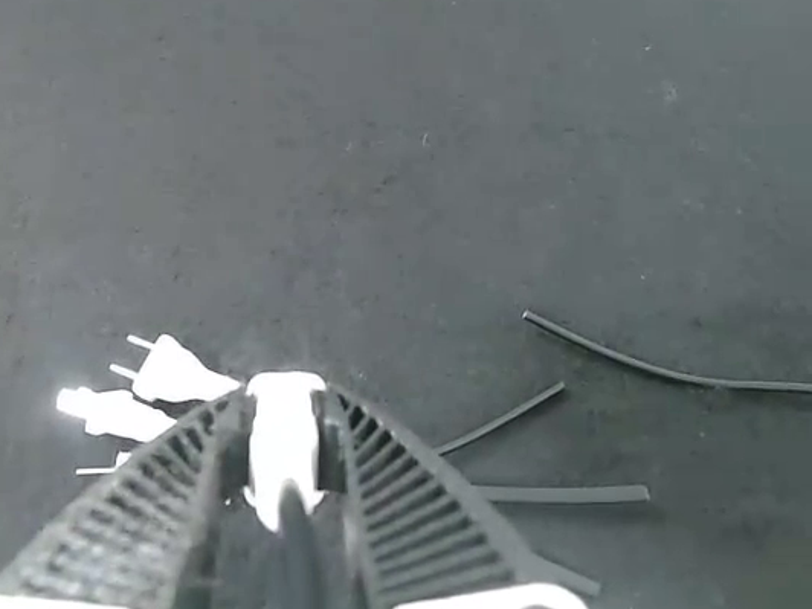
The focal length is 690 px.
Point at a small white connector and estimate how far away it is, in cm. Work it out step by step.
Pixel: (173, 374)
Opposite edges: (158, 398), (190, 352)
Apparent span = √((190 - 158)² + (398 - 352)²) = 56 px
Physical span ≈ 2.0 cm
Distance from the camera = focal length × physical span / apparent span = 690 × 2.0 / 56 = 24.6 cm
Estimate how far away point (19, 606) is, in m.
0.075
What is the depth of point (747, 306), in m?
0.238
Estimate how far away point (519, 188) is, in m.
0.266
